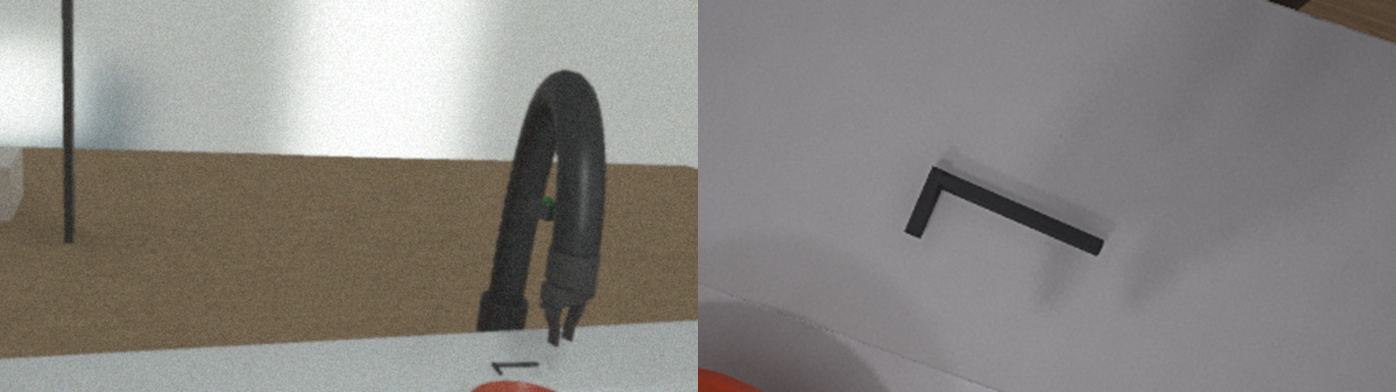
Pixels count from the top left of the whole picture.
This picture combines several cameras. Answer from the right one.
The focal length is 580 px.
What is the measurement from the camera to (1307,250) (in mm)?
257

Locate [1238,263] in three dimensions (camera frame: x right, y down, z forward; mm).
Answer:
(82, 29, 254)

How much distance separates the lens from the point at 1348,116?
262 millimetres

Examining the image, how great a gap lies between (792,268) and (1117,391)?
148 millimetres

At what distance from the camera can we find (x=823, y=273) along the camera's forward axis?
239 mm

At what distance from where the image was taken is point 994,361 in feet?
0.796

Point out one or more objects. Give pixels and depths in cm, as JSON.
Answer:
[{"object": "hex key", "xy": [997, 206], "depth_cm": 24.0}]

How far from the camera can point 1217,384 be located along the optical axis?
25.0 centimetres

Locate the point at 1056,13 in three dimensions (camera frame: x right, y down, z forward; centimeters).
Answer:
(0.3, -7.8, 25.5)

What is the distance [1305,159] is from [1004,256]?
0.446ft

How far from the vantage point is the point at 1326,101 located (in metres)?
0.262

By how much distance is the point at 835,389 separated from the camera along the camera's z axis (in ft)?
0.775

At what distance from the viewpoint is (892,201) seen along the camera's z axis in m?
0.244

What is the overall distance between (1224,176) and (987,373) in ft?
0.434
